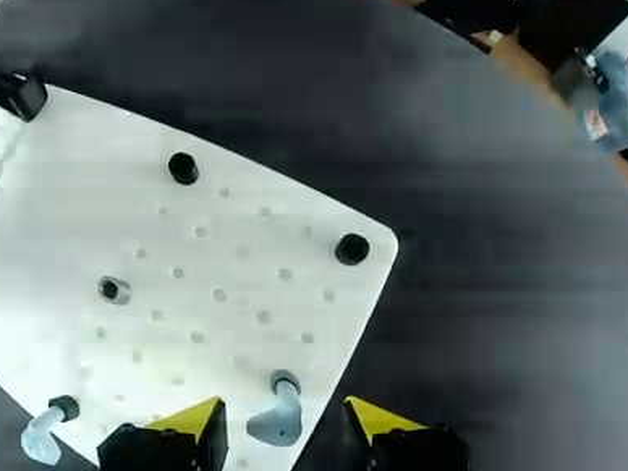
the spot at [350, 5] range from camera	20.6 cm
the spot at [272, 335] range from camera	13.4 cm
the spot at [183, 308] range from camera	13.1 cm
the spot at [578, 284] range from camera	17.2 cm
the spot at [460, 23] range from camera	81.2 cm
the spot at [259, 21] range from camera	18.9 cm
